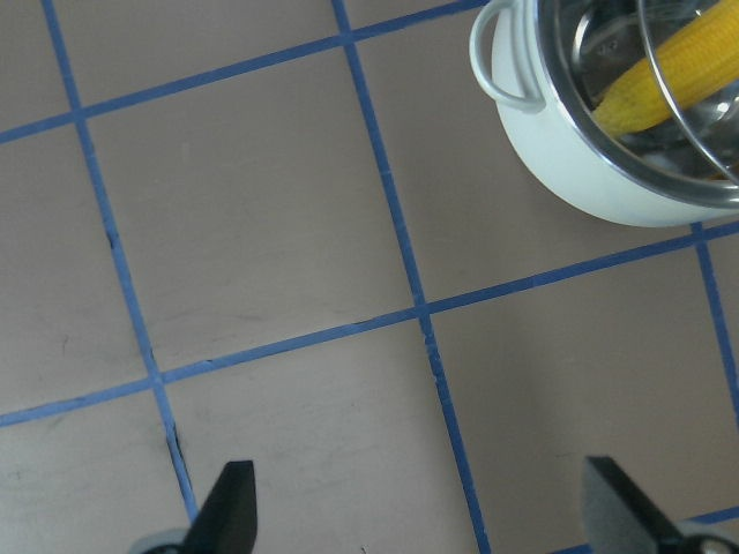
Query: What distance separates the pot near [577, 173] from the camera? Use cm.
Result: 36.0 cm
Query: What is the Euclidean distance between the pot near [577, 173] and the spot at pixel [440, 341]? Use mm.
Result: 177 mm
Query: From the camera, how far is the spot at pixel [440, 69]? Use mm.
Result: 445 mm
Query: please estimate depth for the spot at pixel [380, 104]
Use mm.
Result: 447 mm
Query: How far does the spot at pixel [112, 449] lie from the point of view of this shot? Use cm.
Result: 46.7 cm
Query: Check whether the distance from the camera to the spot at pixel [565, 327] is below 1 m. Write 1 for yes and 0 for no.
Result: 1
